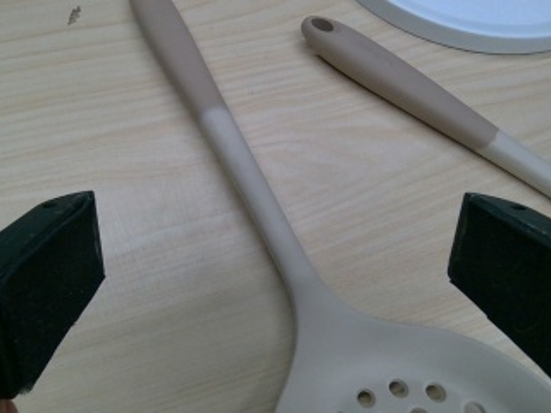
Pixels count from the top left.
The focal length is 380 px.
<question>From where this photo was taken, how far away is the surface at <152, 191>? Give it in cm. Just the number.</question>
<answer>17.8</answer>
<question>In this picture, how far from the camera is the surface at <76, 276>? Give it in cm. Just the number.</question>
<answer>8.1</answer>
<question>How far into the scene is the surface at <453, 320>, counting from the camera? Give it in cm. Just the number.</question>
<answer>16.8</answer>
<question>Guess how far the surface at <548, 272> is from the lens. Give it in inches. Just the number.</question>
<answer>2.9</answer>
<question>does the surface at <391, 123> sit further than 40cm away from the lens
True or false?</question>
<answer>false</answer>
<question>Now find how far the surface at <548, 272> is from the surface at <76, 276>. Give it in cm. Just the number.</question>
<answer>9.7</answer>
